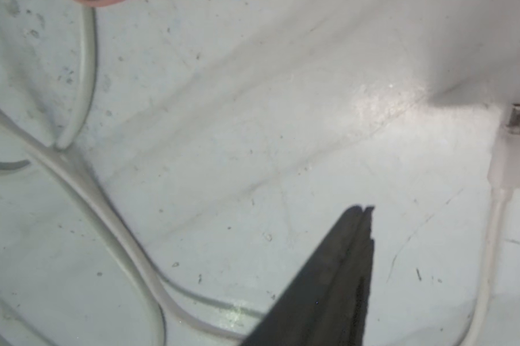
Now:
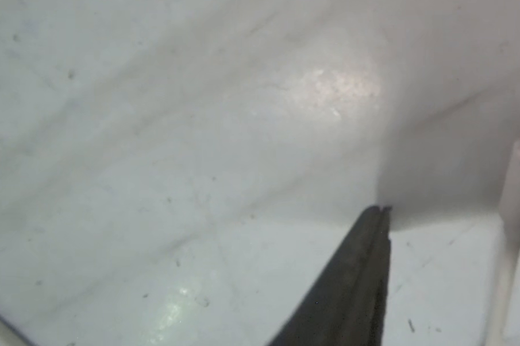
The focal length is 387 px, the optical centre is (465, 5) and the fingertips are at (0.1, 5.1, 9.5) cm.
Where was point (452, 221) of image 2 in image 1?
[447, 183]
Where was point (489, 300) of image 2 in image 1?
[481, 258]
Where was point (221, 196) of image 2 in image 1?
[285, 151]
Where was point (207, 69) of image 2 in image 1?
[281, 55]
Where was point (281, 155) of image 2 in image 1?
[327, 122]
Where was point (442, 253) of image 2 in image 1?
[441, 211]
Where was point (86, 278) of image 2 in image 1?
[191, 209]
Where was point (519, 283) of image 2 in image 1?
[503, 244]
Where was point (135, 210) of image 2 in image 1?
[228, 158]
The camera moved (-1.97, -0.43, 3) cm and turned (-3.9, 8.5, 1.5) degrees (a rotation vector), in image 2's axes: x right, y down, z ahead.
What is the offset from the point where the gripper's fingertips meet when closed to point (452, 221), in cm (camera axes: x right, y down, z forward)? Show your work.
Match in image 1: (447, 183)
Lens distortion: small
Without the rotation = (447, 183) rotated by (3.9, -8.5, -1.5) degrees = (394, 156)
Parallax in y = 156 − 221 = -65 px
Pixels from centre = 156 − 5 = 151 px
Depth = (focal length × move down − pixels from centre × move ahead) / parallax = (387 × (-0.43) − 151 × 3) / (-65) = (-166.41 − 453) / (-65) = -619.41 / (-65) = 9.5 cm
Right of the camera ≈ -0.3 cm
Down from the camera ≈ 5.0 cm
Offset = (right, down, depth) − fingertips = (-0.3, 5.0, 9.5) − (0.1, 5.1, 9.5) = (-0.4, -0.1, 0.0) cm
Between the fingers? yes
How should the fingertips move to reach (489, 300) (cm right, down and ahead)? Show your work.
Match in image 1: (481, 258)
Lens distortion: small
Without the rotation = (481, 258) rotated by (3.9, -8.5, -1.5) degrees = (430, 223)
Parallax in y = 223 − 300 = -77 px
Pixels from centre = 223 − 5 = 218 px
Depth = (focal length × move down − pixels from centre × move ahead) / parallax = (387 × (-0.43) − 218 × 3) / (-77) = (-166.41 − 654) / (-77) = -820.41 / (-77) = 10.7 cm
Right of the camera ≈ 0.7 cm
Down from the camera ≈ 7.7 cm
Offset = (right, down, depth) − fingertips = (0.7, 7.7, 10.7) − (0.1, 5.1, 9.5) = (0.6, 2.6, 1.2) cm
Between the fingers? no
